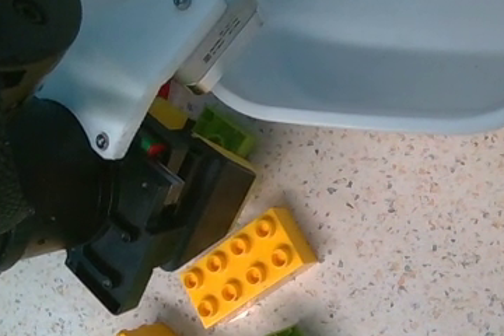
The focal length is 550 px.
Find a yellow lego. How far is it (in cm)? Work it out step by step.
Pixel: (268, 254)
Opposite edges: (191, 300), (300, 231)
Size in pixels = sqrt((300 - 191)^2 + (300 - 231)^2) = 129 px
Real size ≈ 6.6 cm
Depth = focal length * real size / size in pixels = 550 * 6.6 / 129 = 28.1 cm
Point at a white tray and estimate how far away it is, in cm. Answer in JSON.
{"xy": [417, 16], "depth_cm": 25.6}
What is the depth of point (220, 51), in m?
0.204
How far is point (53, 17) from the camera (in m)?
0.110
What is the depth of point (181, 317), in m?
0.301
